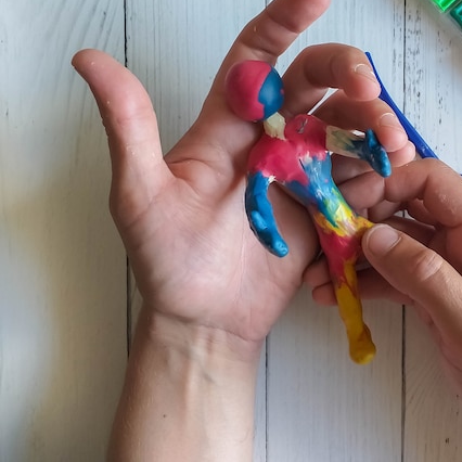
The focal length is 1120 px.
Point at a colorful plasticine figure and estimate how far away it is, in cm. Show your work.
Position in the image: (306, 182)
Edge pixels: (252, 61), (373, 354)
Size in pixels = √((373 - 252)² + (354 - 61)²) = 317 px
Actual size ≈ 15.0 cm
Depth = focal length × actual size / size in pixels = 1120 × 15.0 / 317 = 53.0 cm
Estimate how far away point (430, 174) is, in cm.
57.9
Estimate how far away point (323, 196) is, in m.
0.540
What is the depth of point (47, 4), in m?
0.619
